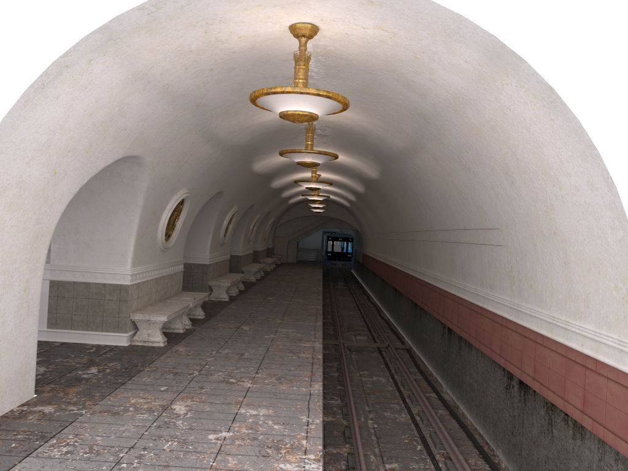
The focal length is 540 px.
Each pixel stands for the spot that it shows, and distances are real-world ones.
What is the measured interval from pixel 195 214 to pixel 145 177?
158 inches

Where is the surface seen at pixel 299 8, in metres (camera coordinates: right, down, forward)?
(-0.13, -2.08, 4.98)

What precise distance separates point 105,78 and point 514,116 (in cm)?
386

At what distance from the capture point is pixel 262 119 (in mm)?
9304

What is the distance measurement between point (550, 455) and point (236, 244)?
15813mm

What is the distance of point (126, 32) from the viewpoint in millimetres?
4593

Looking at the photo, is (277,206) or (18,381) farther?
(277,206)

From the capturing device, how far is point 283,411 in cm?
592

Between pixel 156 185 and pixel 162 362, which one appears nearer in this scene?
pixel 162 362

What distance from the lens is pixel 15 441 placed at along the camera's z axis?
4734mm

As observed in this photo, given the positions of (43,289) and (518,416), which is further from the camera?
(43,289)

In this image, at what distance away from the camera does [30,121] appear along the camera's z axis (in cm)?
464

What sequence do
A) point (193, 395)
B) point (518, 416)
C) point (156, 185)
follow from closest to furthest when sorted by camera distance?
point (193, 395) < point (518, 416) < point (156, 185)

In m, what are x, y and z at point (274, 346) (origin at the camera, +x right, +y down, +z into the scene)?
(-0.68, 1.89, 9.29)

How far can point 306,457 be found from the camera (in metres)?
4.74

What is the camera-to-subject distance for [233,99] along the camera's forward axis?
7.65m

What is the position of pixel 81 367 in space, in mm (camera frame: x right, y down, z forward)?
(-3090, 1755, 7220)

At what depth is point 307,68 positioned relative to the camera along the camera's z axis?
17.8 feet

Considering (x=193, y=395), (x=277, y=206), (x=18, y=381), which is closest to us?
(x=18, y=381)

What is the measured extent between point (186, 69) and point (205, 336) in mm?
5314

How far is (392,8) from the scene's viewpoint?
15.2 feet

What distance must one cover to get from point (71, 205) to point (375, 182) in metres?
8.73

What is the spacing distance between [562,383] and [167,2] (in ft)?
17.2
